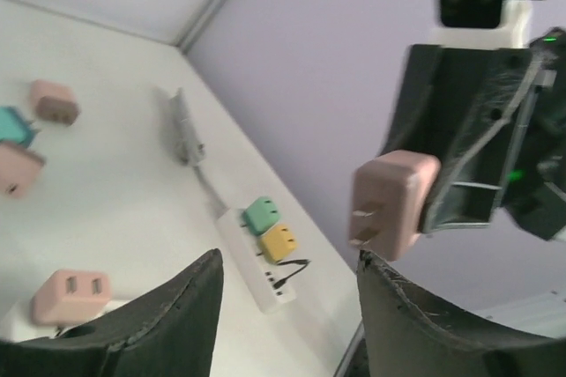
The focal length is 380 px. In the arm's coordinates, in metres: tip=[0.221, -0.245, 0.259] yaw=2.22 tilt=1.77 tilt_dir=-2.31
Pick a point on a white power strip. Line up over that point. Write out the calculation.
White power strip: at (259, 272)
Going straight down, the gripper lands: below the picture
Gap right in the picture ≈ 0.149 m
Gap up in the picture ≈ 0.269 m
Picture right, in the arm's axes = (cos(yaw), sin(yaw)) = (cos(2.22), sin(2.22)) = (-0.605, 0.797)
Picture up, in the arm's axes = (-sin(yaw), cos(yaw)) = (-0.797, -0.605)
Move = gap right × picture right + gap up × picture up = 0.149 × (-0.605, 0.797) + 0.269 × (-0.797, -0.605) = (-0.305, -0.044) m
New position = tip + move = (0.221, -0.245) + (-0.305, -0.044) = (-0.084, -0.289) m
Distance to move = √((-0.305)² + (-0.044)²) = 0.308 m
Lined up to begin with (within 0.02 m)? 0.308 ≥ 0.02, so no
